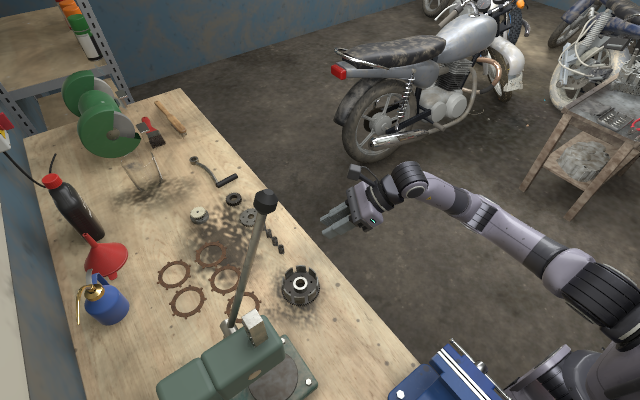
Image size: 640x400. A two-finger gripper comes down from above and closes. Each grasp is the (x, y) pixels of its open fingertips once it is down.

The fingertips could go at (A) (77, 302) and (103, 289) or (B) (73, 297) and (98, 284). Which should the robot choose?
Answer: B

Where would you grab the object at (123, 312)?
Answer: [[83, 276], [107, 278]]

